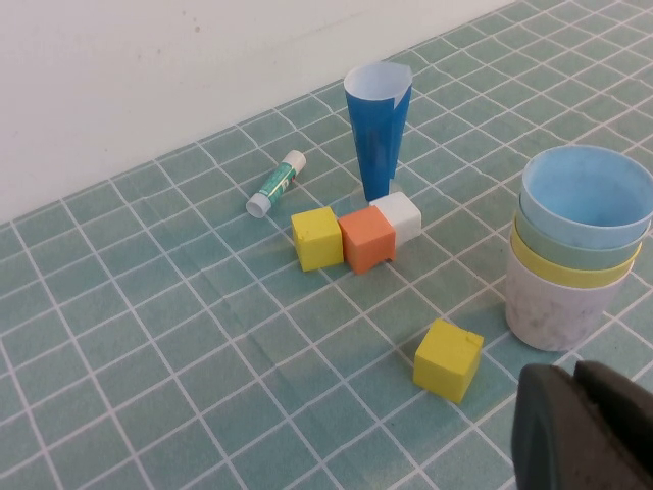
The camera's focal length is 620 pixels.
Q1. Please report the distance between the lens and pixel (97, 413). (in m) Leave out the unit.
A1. 0.432

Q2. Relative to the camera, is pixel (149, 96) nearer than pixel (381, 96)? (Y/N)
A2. N

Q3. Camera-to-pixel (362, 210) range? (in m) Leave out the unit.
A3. 0.505

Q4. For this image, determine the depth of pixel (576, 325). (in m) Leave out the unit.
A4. 0.408

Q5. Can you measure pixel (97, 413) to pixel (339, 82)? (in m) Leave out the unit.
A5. 0.455

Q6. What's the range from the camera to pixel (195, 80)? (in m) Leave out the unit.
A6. 0.612

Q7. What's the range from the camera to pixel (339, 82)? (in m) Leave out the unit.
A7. 0.719

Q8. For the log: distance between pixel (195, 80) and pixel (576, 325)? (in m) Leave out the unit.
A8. 0.418

